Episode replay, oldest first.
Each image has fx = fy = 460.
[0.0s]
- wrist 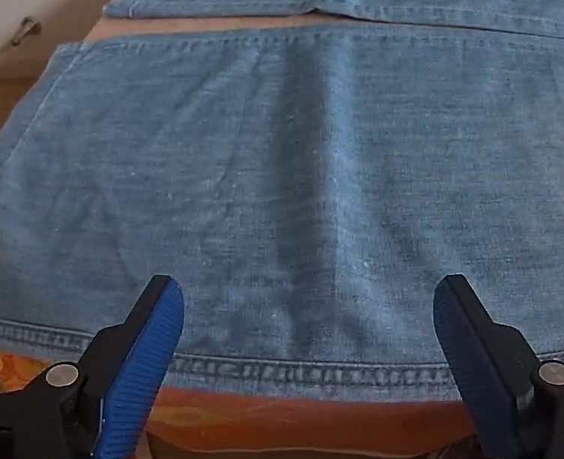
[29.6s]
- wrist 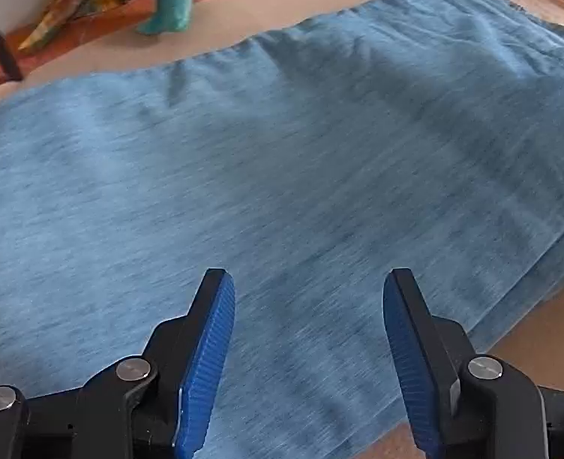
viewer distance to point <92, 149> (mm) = 221
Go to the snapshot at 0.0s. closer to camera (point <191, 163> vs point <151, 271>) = point <151, 271>
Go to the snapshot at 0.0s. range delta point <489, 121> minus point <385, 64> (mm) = -35
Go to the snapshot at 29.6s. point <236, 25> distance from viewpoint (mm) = 354
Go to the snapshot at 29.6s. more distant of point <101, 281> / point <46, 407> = point <101, 281>
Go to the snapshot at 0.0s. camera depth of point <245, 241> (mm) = 202
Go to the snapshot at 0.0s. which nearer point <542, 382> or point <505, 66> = point <542, 382>
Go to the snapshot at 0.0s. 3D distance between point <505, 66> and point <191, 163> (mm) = 198
